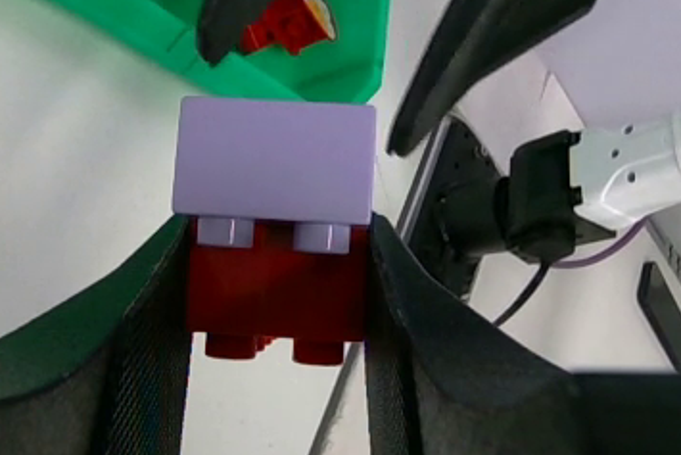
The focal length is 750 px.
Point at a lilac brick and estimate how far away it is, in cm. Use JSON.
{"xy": [256, 160], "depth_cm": 11.8}
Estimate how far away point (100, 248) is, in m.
0.416
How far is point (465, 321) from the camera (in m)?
0.093
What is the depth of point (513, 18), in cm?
16.8
